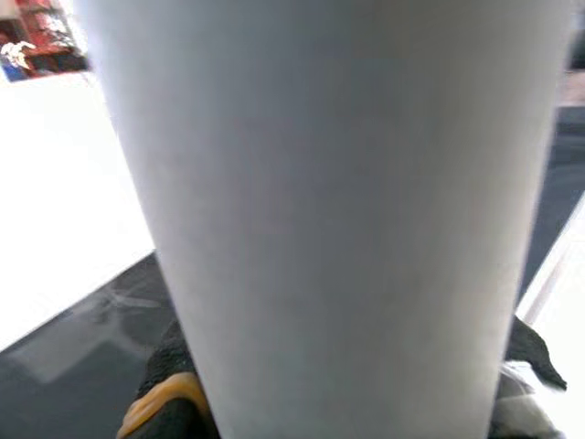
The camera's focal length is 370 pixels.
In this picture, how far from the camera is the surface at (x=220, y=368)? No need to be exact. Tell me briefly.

Roughly 6 cm from the viewpoint.

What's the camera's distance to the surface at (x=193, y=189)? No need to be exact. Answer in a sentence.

I'd say 5 cm.

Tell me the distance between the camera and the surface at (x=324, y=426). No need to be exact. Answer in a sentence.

Its depth is about 6 cm.

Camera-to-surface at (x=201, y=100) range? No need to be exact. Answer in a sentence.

It's roughly 4 cm from the lens.

